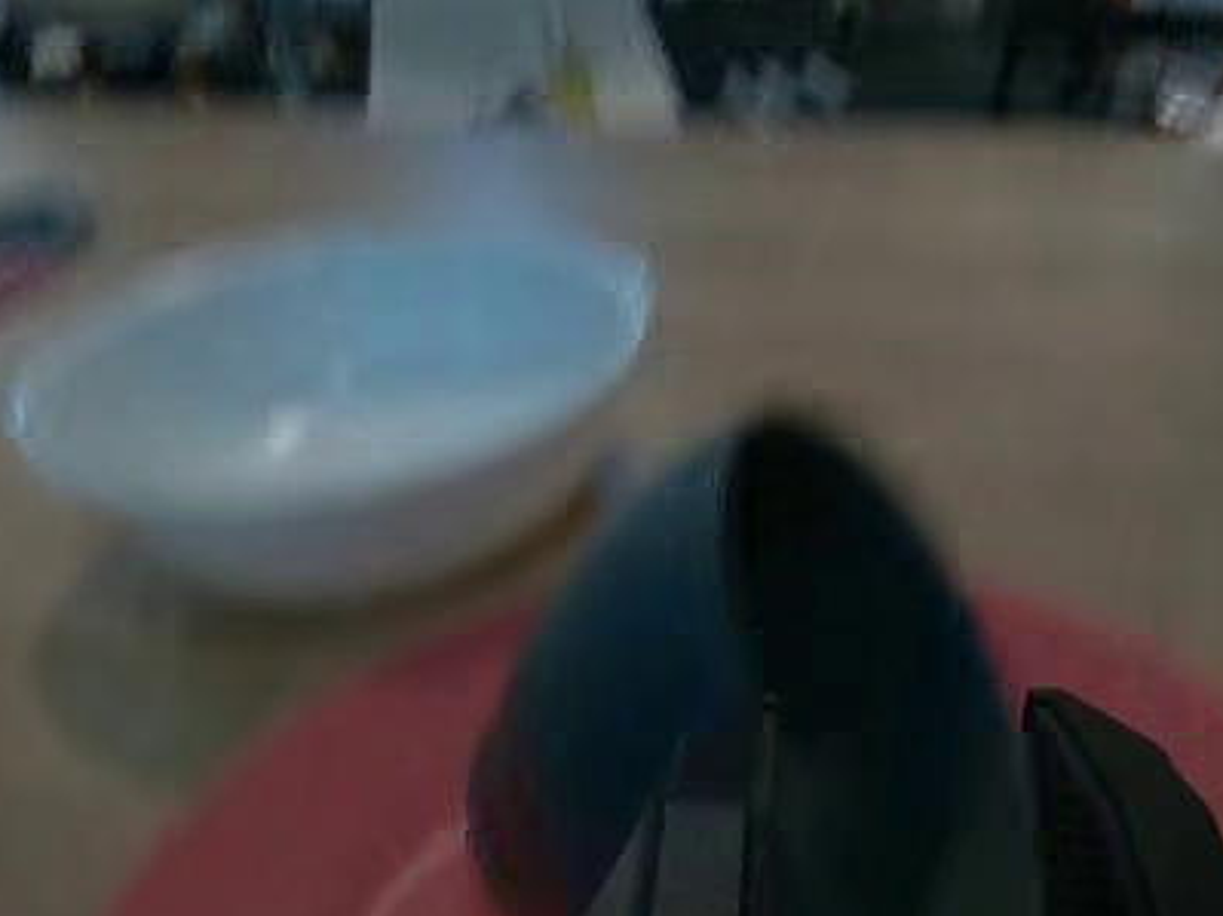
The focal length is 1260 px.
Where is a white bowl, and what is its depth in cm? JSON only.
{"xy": [329, 415], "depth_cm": 36.4}
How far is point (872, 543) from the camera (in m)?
0.196
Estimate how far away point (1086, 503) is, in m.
0.330
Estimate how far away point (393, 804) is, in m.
0.238
